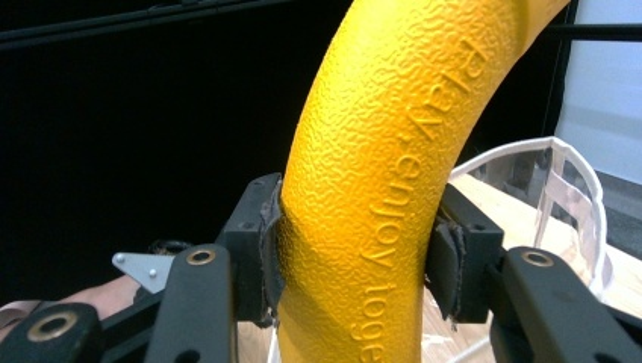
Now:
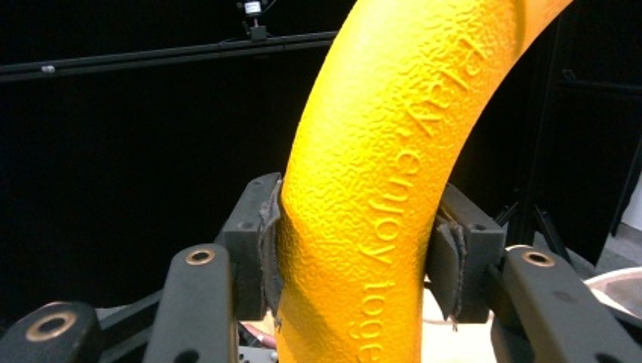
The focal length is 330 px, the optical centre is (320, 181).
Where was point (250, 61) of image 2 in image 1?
[184, 27]
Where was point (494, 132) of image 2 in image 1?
hidden
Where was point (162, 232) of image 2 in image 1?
[118, 214]
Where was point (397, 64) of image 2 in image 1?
moved
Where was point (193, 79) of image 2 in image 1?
[125, 50]
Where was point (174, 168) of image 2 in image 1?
[120, 147]
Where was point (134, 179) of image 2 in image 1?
[77, 162]
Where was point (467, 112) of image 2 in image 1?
on the gripper
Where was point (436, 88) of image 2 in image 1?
moved
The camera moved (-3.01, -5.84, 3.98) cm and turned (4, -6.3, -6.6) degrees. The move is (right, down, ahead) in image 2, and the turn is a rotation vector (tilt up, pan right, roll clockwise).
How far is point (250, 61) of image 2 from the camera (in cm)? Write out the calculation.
Match in image 1: (184, 27)
Lens distortion: small
With the camera's turn undone = (184, 27) rotated by (-4, 6.3, 6.6) degrees = (244, 47)
Disparity in y = 47 - 61 = -14 px
Pixels from centre = 47 - 181 = -134 px
Depth = (focal length × move down - pixels from centre × move ahead) / disparity = (330 × (-5.84) - (-134) × 3.98) / (-14) = (-1927.2 - (-533.32)) / (-14) = -1393.88 / (-14) = 99.6 cm
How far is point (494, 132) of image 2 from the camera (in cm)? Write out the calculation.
Match in image 1: hidden, so can't triangulate
Estimated depth ≈ 130.4 cm
